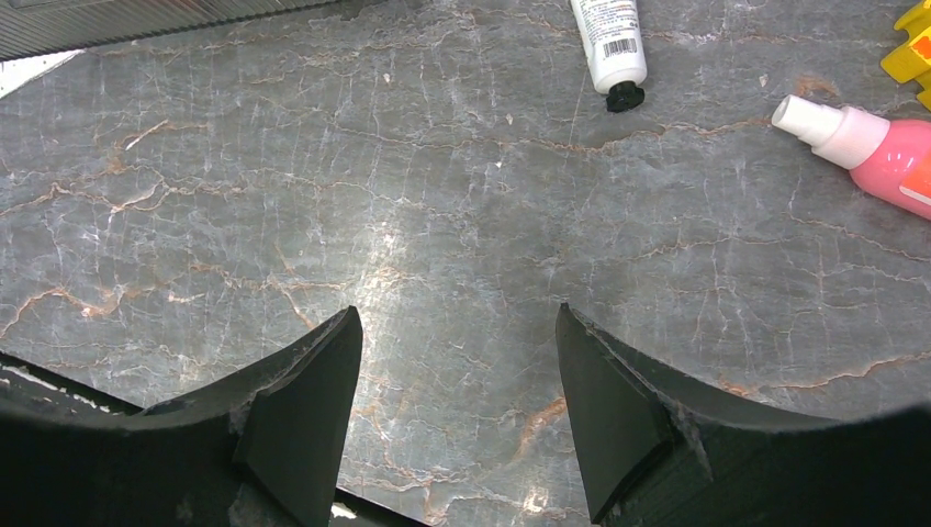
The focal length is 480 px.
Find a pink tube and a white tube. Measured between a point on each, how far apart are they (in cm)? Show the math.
Pink tube: pixel (895, 154), depth ~ 19.1 cm
White tube: pixel (609, 33), depth ~ 22.0 cm
Gap across the image ~ 12.4 cm
Depth gap = 22.0 - 19.1 = 2.9 cm
Distance = sqrt(gap across the image**2 + depth gap**2) = sqrt(12.4**2 + 2.9**2) = 12.7 cm
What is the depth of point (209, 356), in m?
0.275
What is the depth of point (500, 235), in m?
0.247
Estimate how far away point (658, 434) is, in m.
0.073
